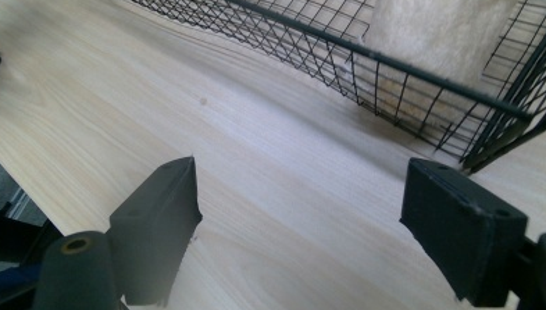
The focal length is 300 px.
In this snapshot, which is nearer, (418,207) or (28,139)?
(418,207)

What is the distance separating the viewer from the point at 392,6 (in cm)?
13.9

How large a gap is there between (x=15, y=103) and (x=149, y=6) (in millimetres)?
172

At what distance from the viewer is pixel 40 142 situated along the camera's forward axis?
0.279 m

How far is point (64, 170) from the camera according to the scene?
26.0cm

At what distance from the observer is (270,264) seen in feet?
0.604

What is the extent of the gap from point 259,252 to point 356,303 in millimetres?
63

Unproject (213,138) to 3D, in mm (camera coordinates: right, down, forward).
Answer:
(-44, -12, 222)

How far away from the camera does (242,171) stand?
8.16 inches

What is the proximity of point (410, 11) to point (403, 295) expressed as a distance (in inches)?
5.53

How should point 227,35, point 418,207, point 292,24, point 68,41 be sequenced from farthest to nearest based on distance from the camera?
point 68,41, point 227,35, point 292,24, point 418,207

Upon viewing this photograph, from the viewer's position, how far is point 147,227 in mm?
66

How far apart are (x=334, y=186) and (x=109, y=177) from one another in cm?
17.9

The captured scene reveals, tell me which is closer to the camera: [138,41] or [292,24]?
[292,24]

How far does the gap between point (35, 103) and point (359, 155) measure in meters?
0.313

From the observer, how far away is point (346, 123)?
19.3 centimetres

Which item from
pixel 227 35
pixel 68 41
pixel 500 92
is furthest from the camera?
pixel 68 41

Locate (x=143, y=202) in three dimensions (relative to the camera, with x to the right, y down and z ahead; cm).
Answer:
(-3.1, 1.1, 7.2)

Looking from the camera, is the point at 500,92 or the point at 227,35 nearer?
the point at 500,92

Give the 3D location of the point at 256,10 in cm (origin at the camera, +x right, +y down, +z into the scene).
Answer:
(-0.8, -6.7, 13.9)

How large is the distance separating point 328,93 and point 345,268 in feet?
0.363

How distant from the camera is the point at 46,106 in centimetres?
29.1

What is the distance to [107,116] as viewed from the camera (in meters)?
0.262
